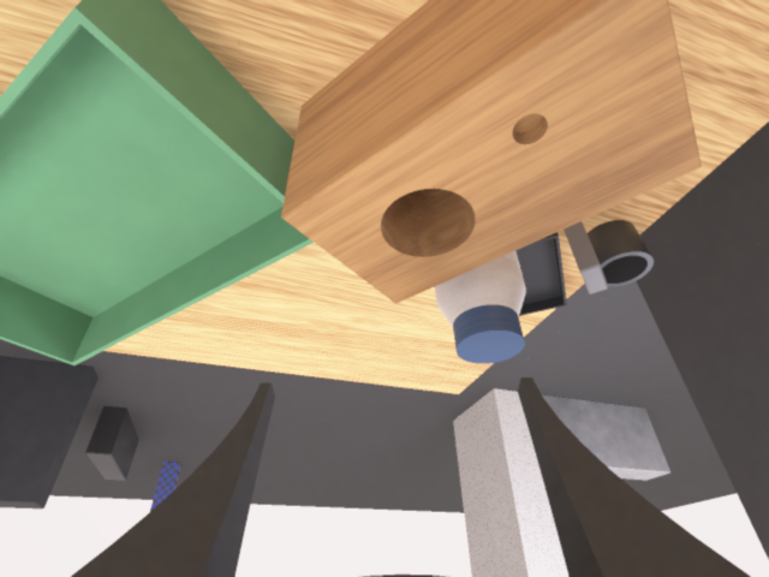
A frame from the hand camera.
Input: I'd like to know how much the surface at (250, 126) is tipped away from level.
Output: 90°
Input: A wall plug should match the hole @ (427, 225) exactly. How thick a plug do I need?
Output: 34 mm
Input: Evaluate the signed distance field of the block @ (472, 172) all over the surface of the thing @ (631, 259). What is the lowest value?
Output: 94 mm
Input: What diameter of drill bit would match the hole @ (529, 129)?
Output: 10 mm
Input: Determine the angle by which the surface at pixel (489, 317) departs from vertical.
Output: 0°
